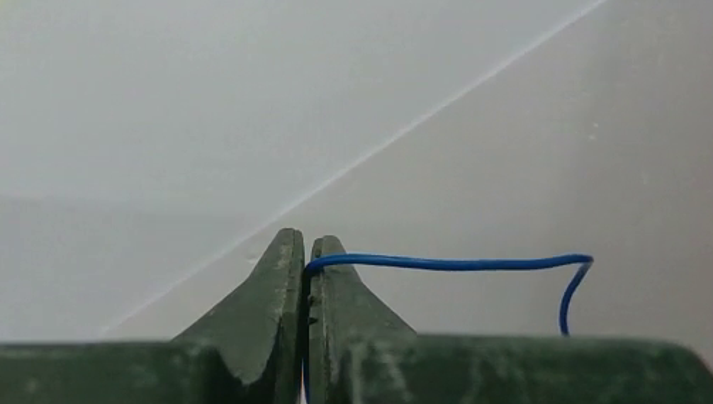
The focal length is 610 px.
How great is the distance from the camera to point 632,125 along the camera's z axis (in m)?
0.718

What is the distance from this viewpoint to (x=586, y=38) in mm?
697

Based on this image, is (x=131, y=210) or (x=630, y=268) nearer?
(x=131, y=210)

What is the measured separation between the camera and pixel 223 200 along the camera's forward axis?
660mm

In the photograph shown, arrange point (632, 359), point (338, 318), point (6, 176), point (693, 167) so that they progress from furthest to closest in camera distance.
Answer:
point (693, 167) → point (6, 176) → point (338, 318) → point (632, 359)

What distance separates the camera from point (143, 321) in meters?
0.661

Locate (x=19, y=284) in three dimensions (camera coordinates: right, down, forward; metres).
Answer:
(-0.363, 0.089, 0.637)

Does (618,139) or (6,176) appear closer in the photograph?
(6,176)

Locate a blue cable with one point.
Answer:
[452, 265]

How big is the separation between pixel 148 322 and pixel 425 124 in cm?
37.5

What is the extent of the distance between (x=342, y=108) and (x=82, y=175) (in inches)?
11.33

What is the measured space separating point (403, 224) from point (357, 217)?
5.2 centimetres

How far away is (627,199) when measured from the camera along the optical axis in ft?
2.389

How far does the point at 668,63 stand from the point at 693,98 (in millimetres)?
52

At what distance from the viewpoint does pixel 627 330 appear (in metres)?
0.747

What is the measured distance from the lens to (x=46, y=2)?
1.978 feet

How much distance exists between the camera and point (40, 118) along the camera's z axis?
61.8cm

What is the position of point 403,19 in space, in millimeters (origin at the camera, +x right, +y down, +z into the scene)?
(50, -200, 665)
